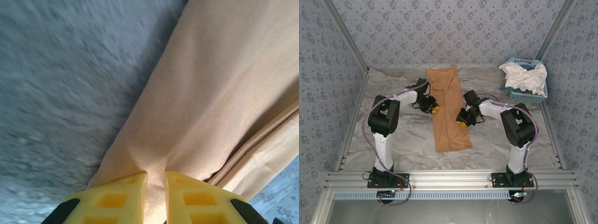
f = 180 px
The Euclidean distance from the spot at pixel (166, 160) to the tan cloth at (210, 93) measures 3.9 cm.
The tan cloth at (210, 93) is at a depth of 7.7 cm.
The distance between the lens and the spot at pixel (196, 107) is 7.8 cm.
As the crow flies, the spot at pixel (162, 132) to the spot at pixel (178, 80) is 2.3 cm.
